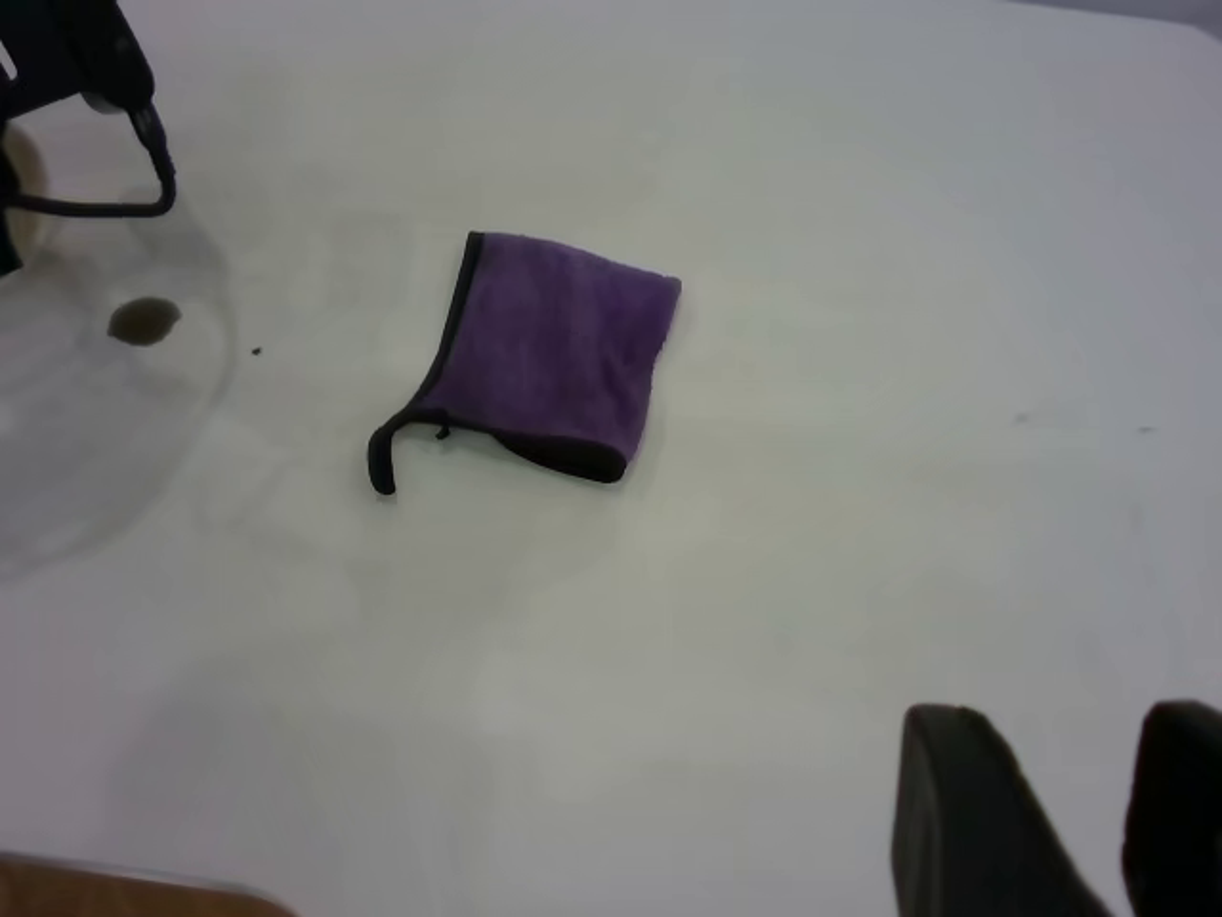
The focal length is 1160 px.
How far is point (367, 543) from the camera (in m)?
0.521
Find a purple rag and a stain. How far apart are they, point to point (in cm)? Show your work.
Purple rag: pixel (554, 335), depth ≈ 57.4 cm
Stain: pixel (142, 323), depth ≈ 57.8 cm
Difference in the image plane ≈ 20.4 cm
Depth difference = 57.8 − 57.4 = 0.4 cm
Distance = √(difference in the image plane² + depth difference²) = √(20.4² + 0.4²) = 20.4 cm
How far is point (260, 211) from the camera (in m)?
0.619
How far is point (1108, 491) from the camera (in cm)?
55.0
